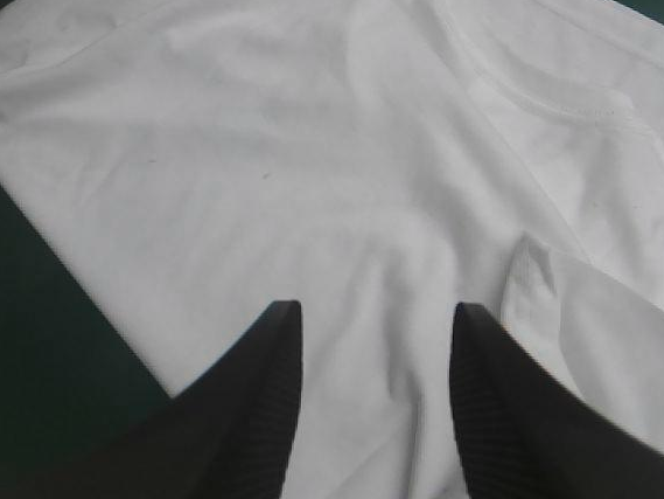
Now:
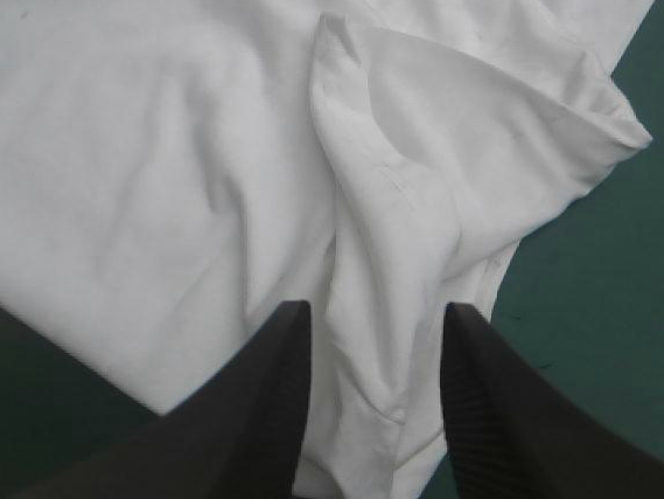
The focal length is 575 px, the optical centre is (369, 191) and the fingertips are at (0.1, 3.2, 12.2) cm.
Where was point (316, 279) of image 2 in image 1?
out of view
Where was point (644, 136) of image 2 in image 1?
out of view
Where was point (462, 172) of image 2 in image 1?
[647, 434]
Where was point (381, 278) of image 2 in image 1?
out of view
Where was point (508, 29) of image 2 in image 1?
out of view
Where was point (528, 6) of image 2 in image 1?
out of view
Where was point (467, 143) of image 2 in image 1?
[655, 405]
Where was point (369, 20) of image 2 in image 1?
[570, 249]
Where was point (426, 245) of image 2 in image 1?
out of view
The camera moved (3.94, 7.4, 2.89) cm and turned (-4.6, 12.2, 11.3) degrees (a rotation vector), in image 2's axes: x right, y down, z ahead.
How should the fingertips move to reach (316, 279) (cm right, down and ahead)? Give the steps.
Match in image 1: out of view, so can't triangulate
Depth ≈ 24.1 cm
Right of the camera = (x - centre x) · depth / focal length = (316 - 369) · 24.1 / 575 = -2.2 cm
Down from the camera = (y - centre y) · depth / focal length = (279 - 191) · 24.1 / 575 = 3.7 cm
Offset = (right, down, depth) - fingertips = (-2.2, 3.7, 24.1) - (0.1, 3.2, 12.2) = (-2.3, 0.5, 11.9) cm
If I closed now, would that point be between the fingertips? no
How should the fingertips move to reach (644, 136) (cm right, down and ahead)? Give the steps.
Match in image 1: out of view, so can't triangulate
Depth ≈ 26.8 cm
Right of the camera = (x - centre x) · depth / focal length = (644 - 369) · 26.8 / 575 = 12.8 cm
Down from the camera = (y - centre y) · depth / focal length = (136 - 191) · 26.8 / 575 = -2.6 cm
Offset = (right, down, depth) - fingertips = (12.8, -2.6, 26.8) - (0.1, 3.2, 12.2) = (12.7, -5.8, 14.6) cm
If I closed now, would that point be between the fingertips? no
